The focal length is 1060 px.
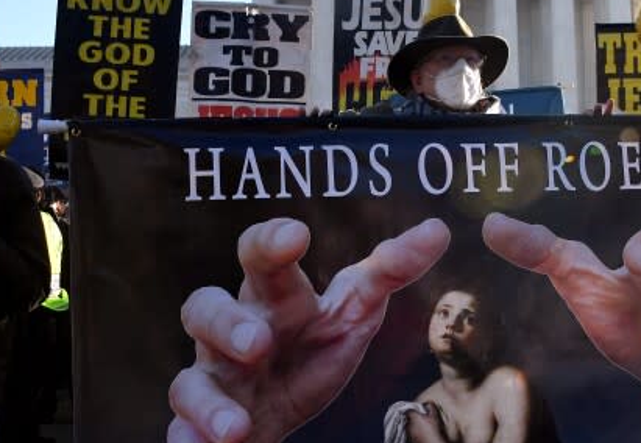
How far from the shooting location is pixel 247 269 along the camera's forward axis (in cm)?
281

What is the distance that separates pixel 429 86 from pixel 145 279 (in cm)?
145

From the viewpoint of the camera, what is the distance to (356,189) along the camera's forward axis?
2.86m

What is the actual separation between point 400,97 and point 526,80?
145 feet

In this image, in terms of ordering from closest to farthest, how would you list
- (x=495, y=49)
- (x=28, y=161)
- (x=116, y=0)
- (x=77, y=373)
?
1. (x=77, y=373)
2. (x=495, y=49)
3. (x=116, y=0)
4. (x=28, y=161)

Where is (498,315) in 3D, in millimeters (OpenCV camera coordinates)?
(487, 259, 2874)

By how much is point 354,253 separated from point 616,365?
814 millimetres

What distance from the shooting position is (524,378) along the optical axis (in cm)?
288

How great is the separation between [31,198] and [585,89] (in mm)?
43924

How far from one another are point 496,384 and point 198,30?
6.30m

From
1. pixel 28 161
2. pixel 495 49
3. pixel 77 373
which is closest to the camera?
pixel 77 373

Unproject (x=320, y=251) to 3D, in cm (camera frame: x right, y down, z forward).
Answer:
(0, 8, 283)

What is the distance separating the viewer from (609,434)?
2.90 m

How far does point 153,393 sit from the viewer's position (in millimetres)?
2769

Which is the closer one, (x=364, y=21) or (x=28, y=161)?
(x=364, y=21)

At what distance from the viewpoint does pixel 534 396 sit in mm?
2876

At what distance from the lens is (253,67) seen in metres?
8.72

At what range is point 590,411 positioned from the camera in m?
2.90

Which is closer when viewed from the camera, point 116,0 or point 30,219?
point 30,219

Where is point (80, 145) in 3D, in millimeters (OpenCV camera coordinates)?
(-616, -197, 2815)

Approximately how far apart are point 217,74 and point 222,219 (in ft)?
19.7

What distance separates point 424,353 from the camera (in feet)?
9.34

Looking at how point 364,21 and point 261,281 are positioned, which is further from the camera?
point 364,21
